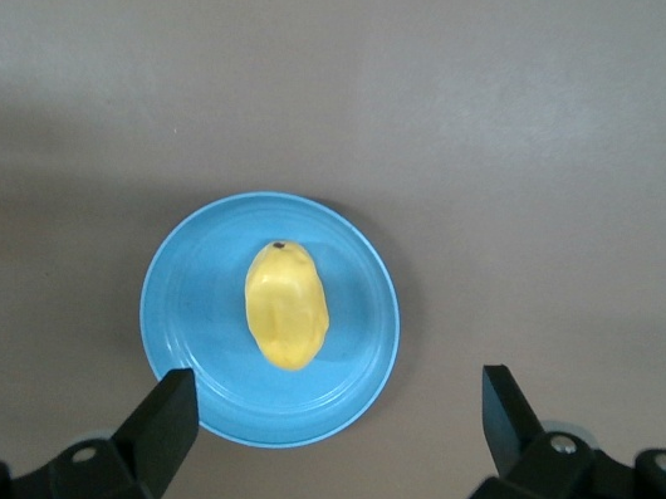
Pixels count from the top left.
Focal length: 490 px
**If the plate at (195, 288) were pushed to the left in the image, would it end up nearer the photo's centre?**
no

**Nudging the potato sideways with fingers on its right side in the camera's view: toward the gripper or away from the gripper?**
away from the gripper

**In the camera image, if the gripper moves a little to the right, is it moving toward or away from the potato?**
away from

